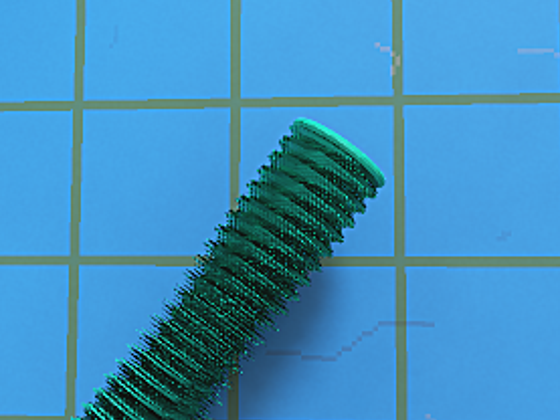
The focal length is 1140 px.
- the point at (393, 23)/the bolt seen at (166, 384) farther from lens: point at (393, 23)
- the point at (94, 85) distance from lens (cm): 18.0
- the point at (383, 146) range from camera (cm): 17.8
- depth reading for the point at (413, 408) (cm): 17.2
